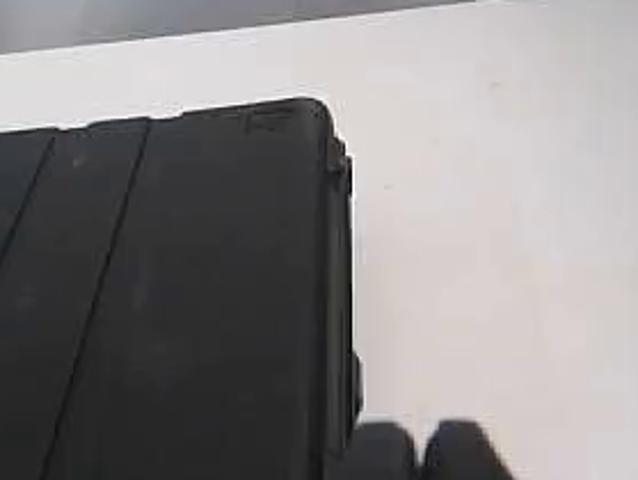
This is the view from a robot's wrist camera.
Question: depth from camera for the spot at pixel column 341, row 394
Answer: 34.2 centimeters

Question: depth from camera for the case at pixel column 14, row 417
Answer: 32.7 centimeters

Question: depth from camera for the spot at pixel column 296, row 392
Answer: 31.8 centimeters

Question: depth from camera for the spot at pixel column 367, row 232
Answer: 49.2 centimeters

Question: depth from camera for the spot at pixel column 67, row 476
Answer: 30.3 centimeters

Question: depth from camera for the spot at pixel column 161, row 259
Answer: 38.5 centimeters

